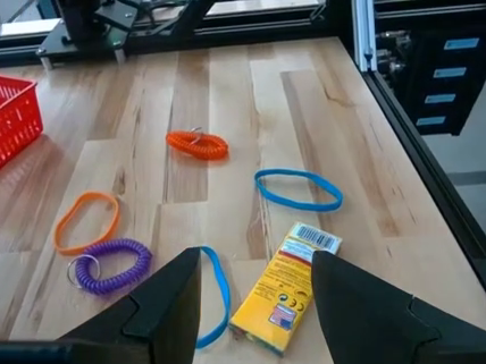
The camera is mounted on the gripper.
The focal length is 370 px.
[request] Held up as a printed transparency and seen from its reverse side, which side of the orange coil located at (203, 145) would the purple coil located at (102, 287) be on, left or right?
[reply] right
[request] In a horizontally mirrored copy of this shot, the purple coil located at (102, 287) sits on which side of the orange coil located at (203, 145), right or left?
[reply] right
